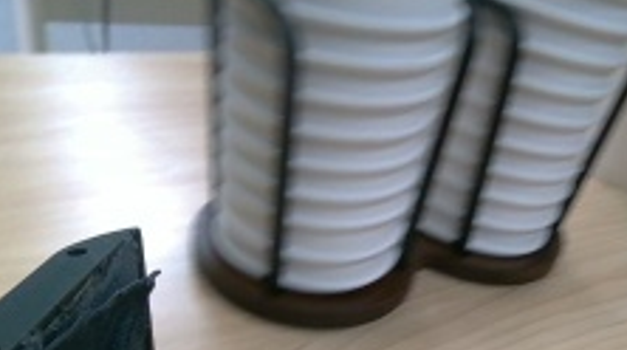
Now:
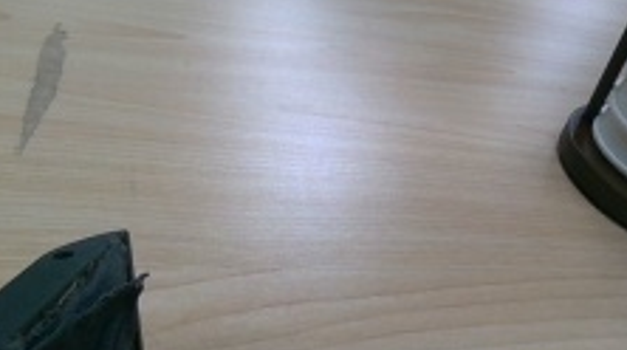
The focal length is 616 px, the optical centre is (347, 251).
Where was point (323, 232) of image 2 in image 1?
out of view
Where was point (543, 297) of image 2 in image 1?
out of view
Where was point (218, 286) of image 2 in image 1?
out of view
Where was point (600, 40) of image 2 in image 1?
hidden
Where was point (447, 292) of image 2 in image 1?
out of view
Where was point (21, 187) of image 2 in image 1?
out of view
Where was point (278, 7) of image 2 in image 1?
out of view
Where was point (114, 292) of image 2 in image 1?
on the gripper
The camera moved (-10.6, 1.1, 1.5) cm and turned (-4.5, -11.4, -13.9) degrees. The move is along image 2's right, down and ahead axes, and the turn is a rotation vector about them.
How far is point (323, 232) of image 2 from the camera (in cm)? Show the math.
Same point in image 1: out of view, so can't triangulate
Estimated depth ~ 20.3 cm
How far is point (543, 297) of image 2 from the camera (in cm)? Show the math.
Same point in image 1: out of view, so can't triangulate
Estimated depth ~ 20.5 cm
